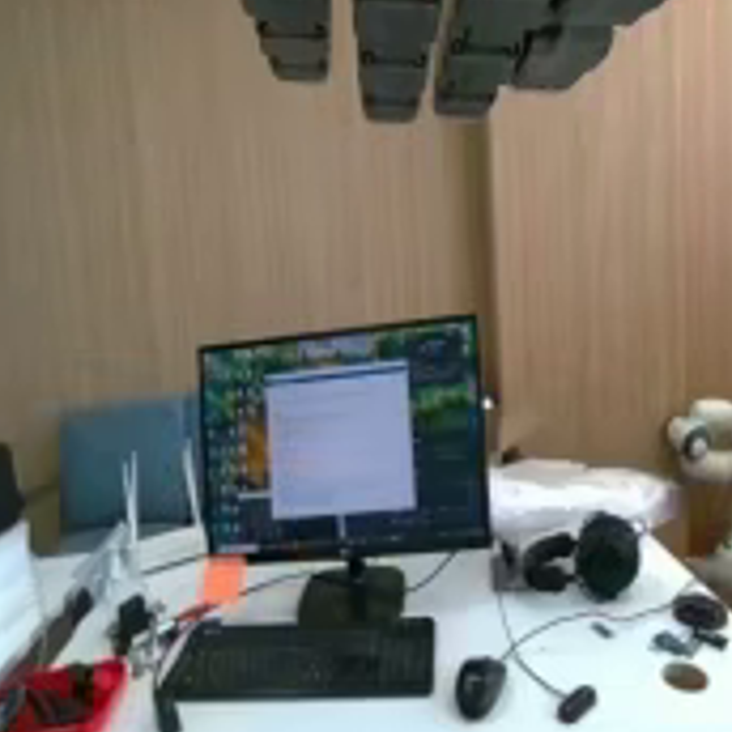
Tell me how far it is between point (193, 95) and point (546, 142). Measure in meters. Answer in JSON.
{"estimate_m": 1.55}
Find the depth of point (155, 74). Measure in meters. Answer in JSON.
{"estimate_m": 2.57}
is point (466, 185) behind point (385, 614) depth-wise
Answer in JSON.
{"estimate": true}
From the viewpoint of this shot, is point (231, 40) under 3 meters away? Answer in JSON.
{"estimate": true}
